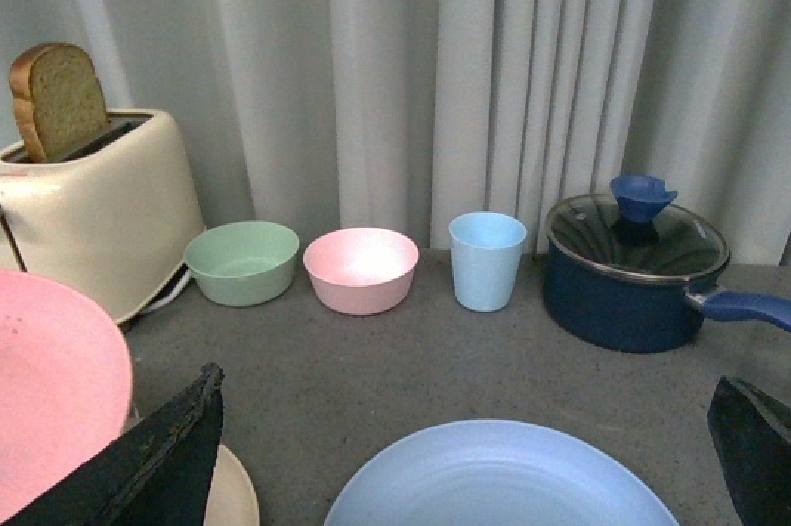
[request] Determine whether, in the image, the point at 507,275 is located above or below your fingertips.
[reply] Above
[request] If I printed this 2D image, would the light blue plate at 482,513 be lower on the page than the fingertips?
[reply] Yes
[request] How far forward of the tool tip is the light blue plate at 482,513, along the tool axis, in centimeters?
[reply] About 17.8cm
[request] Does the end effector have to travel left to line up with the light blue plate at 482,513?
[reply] No
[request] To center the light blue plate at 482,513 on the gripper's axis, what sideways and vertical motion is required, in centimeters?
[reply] Right: 3.8cm, then down: 27.0cm
